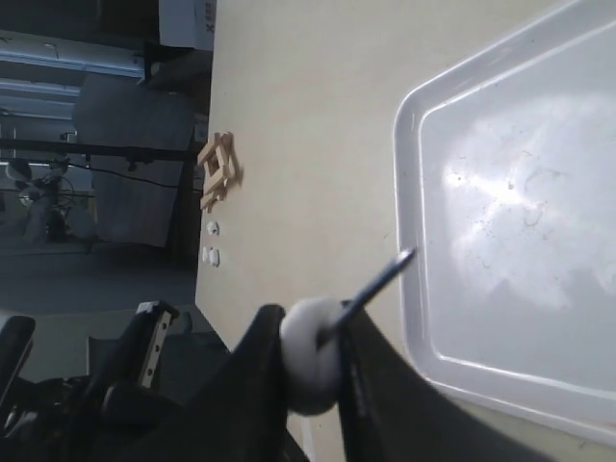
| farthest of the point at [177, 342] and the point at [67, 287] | the point at [67, 287] |
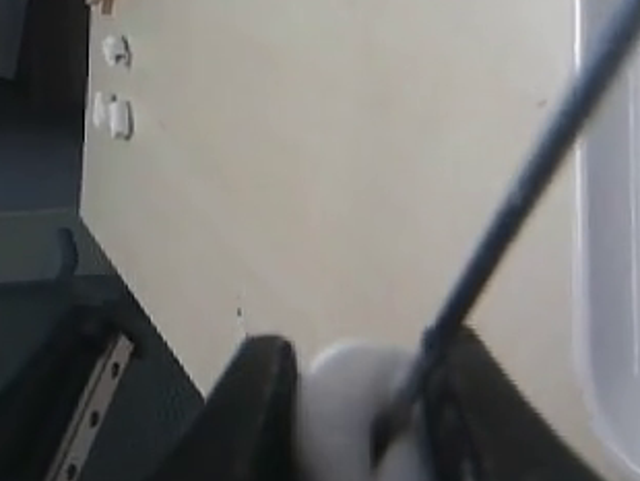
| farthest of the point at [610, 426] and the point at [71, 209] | the point at [71, 209] |
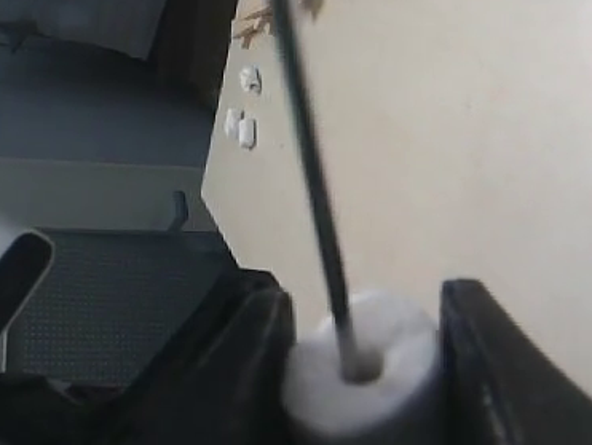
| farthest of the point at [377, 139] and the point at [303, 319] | the point at [303, 319] |
